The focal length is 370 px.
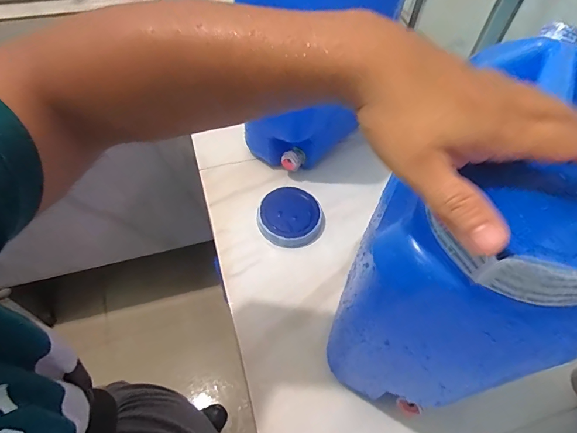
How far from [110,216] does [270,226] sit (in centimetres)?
58.0

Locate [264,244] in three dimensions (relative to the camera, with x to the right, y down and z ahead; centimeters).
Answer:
(-4.5, 5.1, 68.6)

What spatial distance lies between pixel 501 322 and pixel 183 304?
1428 mm

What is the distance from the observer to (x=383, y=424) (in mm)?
540

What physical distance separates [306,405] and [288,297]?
0.165 metres

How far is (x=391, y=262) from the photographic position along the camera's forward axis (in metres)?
0.305

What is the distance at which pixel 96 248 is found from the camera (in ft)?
3.725

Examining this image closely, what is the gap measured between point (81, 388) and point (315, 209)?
0.480 meters

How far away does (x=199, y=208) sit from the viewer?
1.113 m

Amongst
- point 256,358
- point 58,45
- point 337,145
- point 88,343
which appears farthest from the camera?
point 88,343

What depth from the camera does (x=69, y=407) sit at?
0.930 ft

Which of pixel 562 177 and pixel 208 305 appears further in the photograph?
pixel 208 305

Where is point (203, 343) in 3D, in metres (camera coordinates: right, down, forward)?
(-0.343, 0.510, 1.503)

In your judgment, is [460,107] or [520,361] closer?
[460,107]

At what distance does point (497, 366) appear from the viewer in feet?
0.961

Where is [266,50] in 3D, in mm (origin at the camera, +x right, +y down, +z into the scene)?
(-13, -97, 217)

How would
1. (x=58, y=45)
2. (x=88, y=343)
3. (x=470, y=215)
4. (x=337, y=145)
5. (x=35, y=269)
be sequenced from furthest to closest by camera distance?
(x=88, y=343)
(x=35, y=269)
(x=337, y=145)
(x=58, y=45)
(x=470, y=215)

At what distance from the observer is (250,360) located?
1.898 feet

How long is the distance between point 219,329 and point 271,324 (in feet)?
3.251

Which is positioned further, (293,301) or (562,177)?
(293,301)

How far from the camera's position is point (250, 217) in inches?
28.11

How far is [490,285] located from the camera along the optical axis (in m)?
0.223

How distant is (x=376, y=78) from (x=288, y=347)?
1.591ft
